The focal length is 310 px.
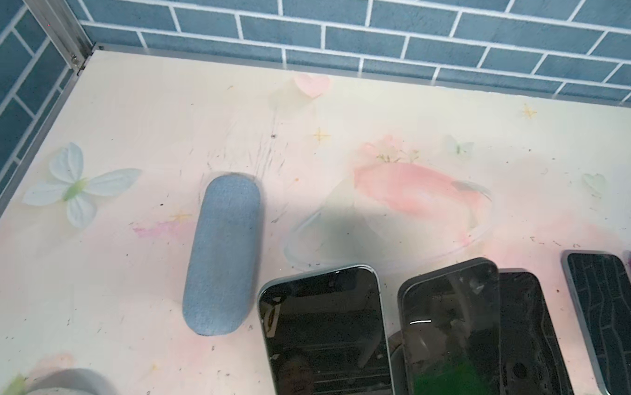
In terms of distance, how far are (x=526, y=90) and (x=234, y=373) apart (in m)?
0.594

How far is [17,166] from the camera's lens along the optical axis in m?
0.464

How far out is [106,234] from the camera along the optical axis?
14.22 inches

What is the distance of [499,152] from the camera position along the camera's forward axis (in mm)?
429

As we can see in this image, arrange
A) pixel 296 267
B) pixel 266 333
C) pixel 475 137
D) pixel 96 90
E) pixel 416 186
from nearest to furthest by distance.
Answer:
1. pixel 266 333
2. pixel 296 267
3. pixel 416 186
4. pixel 475 137
5. pixel 96 90

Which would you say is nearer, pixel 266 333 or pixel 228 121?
pixel 266 333

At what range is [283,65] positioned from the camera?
21.25 inches

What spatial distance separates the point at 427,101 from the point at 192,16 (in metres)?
0.364

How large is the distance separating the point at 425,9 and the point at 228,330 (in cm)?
45.6

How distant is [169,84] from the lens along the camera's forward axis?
481 millimetres

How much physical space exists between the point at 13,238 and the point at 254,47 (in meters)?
0.380

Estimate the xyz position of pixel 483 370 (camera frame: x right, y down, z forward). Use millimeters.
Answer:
(122, 117, 205)

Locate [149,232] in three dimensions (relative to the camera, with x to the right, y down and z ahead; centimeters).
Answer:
(-18.0, 3.8, 36.2)

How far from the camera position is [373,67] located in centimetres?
53.1

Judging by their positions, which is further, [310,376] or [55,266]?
[55,266]

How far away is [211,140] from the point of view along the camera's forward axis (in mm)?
431

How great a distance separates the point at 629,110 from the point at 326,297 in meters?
0.619

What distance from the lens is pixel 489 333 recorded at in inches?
7.86

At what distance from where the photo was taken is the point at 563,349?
0.969 ft

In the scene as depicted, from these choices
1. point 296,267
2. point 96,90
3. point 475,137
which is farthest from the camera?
point 96,90

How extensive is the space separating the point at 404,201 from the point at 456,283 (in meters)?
0.200

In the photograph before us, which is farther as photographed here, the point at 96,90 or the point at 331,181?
the point at 96,90

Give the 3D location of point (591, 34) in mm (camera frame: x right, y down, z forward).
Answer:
(399, -218, 440)
